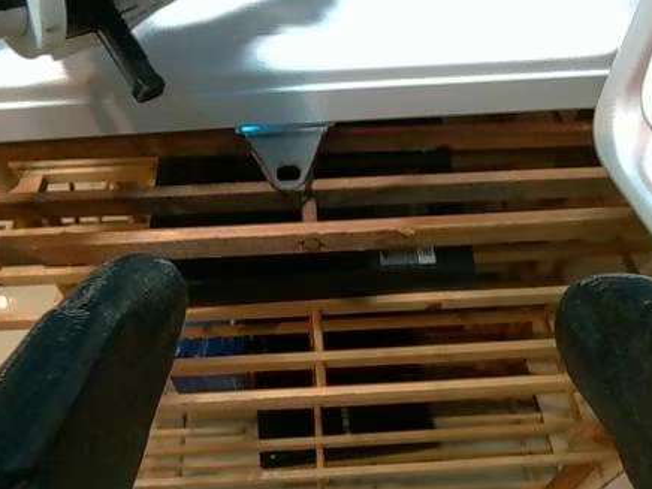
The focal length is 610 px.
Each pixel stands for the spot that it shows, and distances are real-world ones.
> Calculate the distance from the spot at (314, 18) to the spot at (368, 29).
Around 3.0 cm
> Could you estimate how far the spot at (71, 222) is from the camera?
Around 29.0 cm
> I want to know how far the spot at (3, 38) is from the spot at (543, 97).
Around 24.8 cm
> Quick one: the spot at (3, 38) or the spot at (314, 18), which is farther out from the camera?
The spot at (314, 18)
